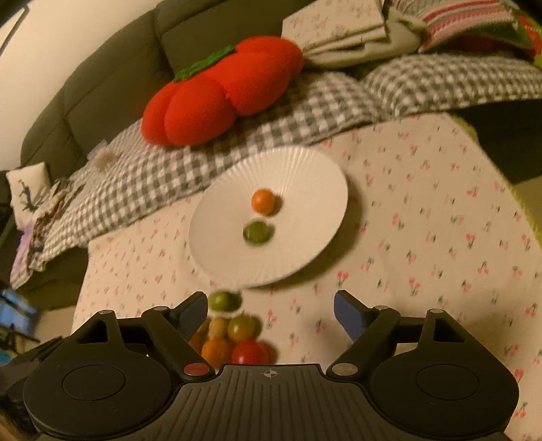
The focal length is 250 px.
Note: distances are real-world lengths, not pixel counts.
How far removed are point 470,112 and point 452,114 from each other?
0.177 ft

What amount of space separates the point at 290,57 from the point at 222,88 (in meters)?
0.143

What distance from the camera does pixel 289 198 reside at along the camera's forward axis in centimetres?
34.2

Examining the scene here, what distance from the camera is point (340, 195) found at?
0.901 ft

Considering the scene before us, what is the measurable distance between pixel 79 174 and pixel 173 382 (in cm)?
118.1

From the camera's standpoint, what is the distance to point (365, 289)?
24.0 cm

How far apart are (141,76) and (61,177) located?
59.0cm

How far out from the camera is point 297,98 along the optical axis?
414mm

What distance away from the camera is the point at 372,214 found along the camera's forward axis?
28.5 centimetres

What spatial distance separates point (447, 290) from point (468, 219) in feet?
0.303

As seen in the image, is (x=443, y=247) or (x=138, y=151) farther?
(x=138, y=151)

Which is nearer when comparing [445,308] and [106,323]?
[106,323]

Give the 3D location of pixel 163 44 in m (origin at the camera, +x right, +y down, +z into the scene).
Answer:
(-0.397, -0.698, 0.673)

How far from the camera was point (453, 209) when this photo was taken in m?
0.240

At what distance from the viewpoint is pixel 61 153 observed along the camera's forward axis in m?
0.855

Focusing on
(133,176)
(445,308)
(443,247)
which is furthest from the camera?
(133,176)

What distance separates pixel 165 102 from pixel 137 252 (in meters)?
0.287

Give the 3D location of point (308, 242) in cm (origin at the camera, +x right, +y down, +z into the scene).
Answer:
(4.0, 0.8, 27.1)

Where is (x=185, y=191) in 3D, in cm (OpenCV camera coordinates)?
(-15.7, -8.0, 44.0)

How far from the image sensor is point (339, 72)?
470mm

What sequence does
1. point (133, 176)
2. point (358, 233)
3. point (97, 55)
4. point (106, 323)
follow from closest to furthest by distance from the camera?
1. point (106, 323)
2. point (358, 233)
3. point (133, 176)
4. point (97, 55)

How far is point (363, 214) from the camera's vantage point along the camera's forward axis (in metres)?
0.290

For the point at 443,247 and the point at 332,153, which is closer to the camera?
the point at 443,247
